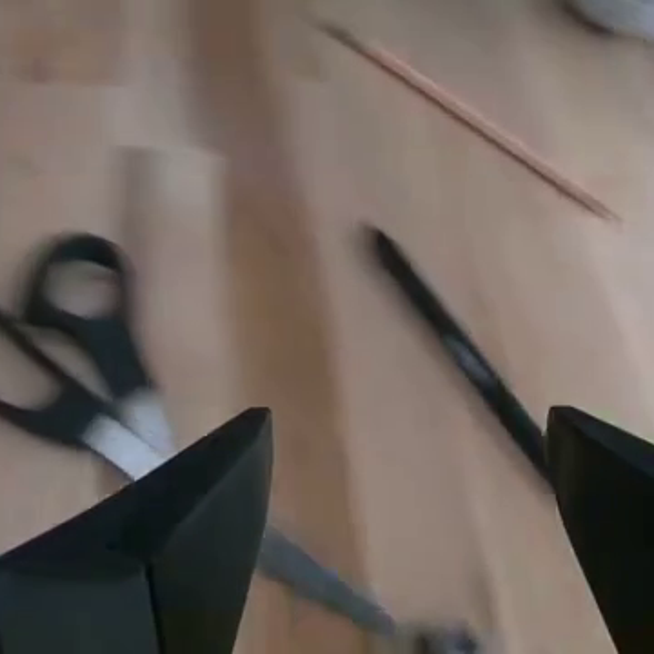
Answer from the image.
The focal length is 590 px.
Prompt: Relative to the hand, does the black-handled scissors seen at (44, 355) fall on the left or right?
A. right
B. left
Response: B.

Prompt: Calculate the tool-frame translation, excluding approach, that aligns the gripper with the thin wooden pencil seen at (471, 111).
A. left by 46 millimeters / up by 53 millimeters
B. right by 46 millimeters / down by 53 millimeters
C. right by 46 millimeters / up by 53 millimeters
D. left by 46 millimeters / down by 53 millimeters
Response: C.

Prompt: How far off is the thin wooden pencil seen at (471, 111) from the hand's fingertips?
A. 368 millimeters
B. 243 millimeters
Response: B.

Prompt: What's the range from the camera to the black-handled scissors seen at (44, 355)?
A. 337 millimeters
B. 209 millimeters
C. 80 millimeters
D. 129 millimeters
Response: B.

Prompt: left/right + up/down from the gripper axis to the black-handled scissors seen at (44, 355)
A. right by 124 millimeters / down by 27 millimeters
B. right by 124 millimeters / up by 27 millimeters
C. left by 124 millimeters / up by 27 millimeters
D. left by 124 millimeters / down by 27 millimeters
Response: D.

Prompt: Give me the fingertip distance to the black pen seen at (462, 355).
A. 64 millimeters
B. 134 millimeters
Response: B.

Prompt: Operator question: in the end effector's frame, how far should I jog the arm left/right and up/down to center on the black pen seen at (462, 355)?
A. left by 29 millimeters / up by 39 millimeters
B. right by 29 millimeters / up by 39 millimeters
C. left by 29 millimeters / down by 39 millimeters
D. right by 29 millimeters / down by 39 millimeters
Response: D.

